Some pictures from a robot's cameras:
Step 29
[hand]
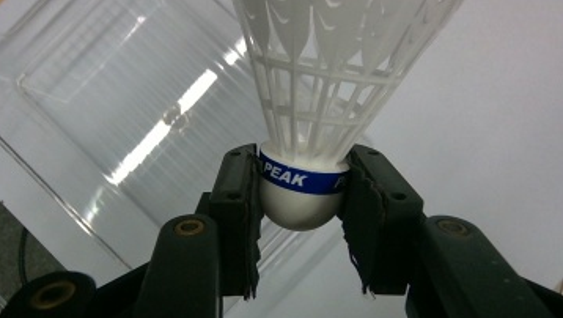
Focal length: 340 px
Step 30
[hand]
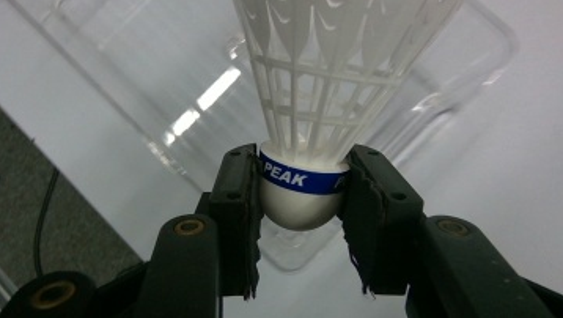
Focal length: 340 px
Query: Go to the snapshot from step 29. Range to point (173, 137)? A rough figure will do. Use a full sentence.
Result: The camera depth at point (173, 137) is 28 cm.
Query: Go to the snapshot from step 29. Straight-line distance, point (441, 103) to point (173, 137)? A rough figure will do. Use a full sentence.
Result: The distance of point (441, 103) from point (173, 137) is about 22 cm.
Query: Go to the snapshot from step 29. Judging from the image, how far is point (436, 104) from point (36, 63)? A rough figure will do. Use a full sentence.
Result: The Euclidean distance from point (436, 104) to point (36, 63) measures 33 cm.
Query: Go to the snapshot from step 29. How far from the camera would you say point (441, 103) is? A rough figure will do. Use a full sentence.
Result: The estimated depth of point (441, 103) from the camera is 28 cm.
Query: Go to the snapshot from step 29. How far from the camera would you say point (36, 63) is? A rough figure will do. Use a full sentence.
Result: Relative to the camera, point (36, 63) sits at a depth of 28 cm.
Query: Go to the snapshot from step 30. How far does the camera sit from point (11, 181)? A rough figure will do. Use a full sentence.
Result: Measured from the camera, point (11, 181) is 90 cm away.
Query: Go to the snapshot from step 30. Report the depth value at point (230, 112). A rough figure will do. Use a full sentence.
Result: Along the camera's viewing axis, point (230, 112) is 24 cm out.
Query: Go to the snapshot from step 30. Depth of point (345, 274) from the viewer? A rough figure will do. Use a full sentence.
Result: Looking through the camera, point (345, 274) is about 23 cm away.
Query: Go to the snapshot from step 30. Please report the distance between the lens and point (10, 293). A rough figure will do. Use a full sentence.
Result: Point (10, 293) is at a depth of 88 cm.
